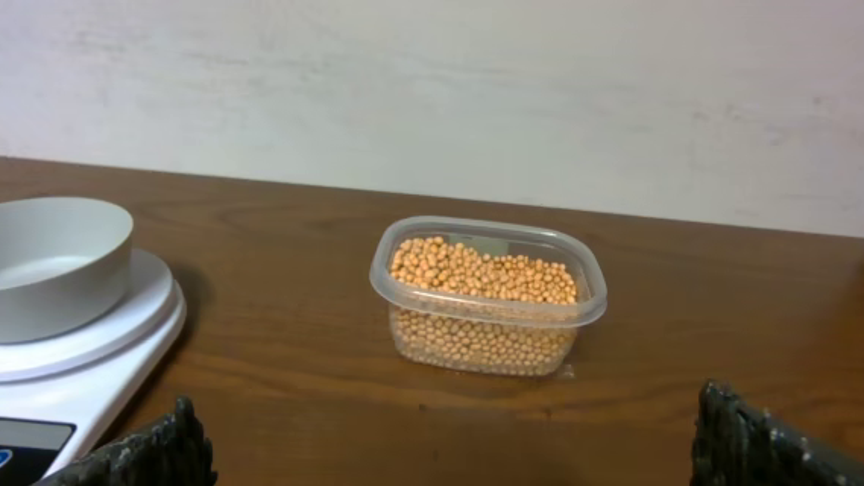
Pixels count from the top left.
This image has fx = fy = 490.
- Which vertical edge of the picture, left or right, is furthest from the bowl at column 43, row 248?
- Right
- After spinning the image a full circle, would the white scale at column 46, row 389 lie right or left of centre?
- Left
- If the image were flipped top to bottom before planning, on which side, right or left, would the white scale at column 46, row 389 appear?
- Left
